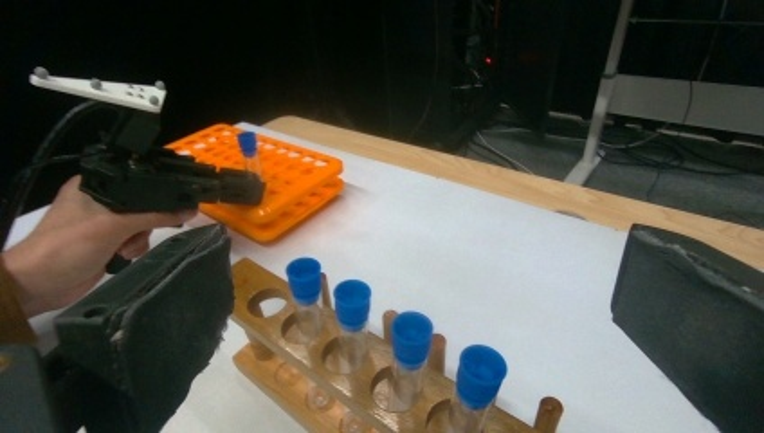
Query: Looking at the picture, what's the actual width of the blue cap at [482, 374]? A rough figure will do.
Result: 14 millimeters
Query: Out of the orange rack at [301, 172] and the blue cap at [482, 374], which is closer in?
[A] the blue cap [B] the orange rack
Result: [A] the blue cap
